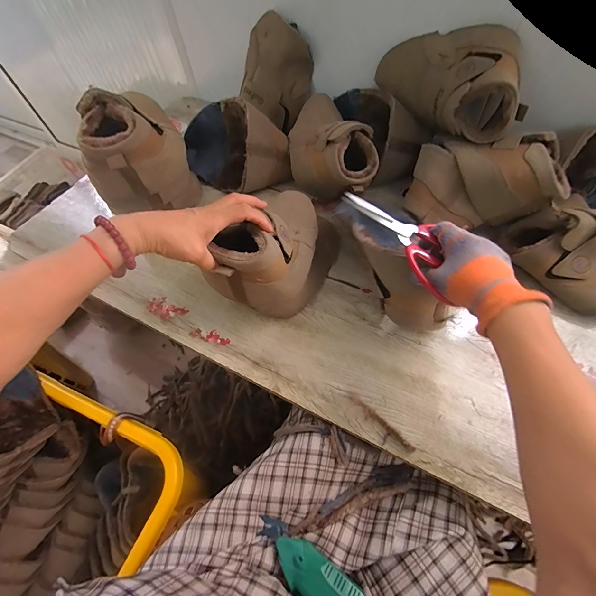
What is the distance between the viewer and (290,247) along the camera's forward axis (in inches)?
17.45

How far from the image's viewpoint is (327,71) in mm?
702

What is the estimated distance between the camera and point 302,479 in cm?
42.1

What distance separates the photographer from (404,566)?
1.298 ft

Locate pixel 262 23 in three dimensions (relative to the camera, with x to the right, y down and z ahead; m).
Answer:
(-0.073, -0.555, 0.654)

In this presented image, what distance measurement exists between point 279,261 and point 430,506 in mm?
376

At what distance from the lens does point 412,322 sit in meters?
0.450

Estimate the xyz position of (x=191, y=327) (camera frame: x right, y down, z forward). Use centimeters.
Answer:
(-17.4, 4.9, 53.0)

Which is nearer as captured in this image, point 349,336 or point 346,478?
point 346,478

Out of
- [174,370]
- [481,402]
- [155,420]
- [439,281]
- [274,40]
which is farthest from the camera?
[174,370]

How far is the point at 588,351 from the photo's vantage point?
468mm

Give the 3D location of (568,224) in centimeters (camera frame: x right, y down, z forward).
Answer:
(39.6, -10.8, 47.2)

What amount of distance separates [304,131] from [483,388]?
58.2cm

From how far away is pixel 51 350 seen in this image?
105.7 cm

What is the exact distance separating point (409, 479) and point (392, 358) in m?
0.167

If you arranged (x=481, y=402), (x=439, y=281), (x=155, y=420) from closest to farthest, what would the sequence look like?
1. (x=439, y=281)
2. (x=481, y=402)
3. (x=155, y=420)

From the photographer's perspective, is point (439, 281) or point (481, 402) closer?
point (439, 281)

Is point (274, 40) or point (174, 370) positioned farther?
point (174, 370)

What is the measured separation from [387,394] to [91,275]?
0.387m

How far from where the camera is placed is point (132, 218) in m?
0.334

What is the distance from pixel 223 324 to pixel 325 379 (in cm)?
18.9

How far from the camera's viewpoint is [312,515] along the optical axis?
16.34 inches

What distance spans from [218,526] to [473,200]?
599 mm
